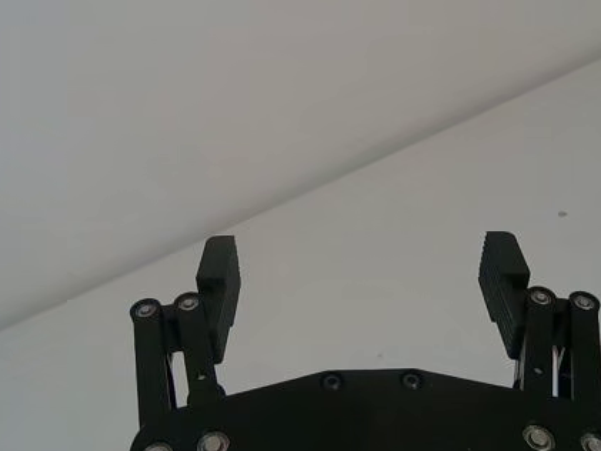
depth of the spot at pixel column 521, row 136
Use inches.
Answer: It's about 19.2 in away.
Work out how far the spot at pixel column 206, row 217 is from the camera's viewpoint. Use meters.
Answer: 0.490 m from the camera.
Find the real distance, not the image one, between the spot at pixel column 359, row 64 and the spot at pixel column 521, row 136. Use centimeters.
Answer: That's roughly 16.3 cm.
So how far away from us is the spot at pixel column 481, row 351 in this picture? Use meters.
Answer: Approximately 0.318 m.
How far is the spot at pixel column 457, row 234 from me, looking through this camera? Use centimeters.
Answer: The depth is 40.7 cm.
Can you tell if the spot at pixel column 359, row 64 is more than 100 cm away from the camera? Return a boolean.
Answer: false
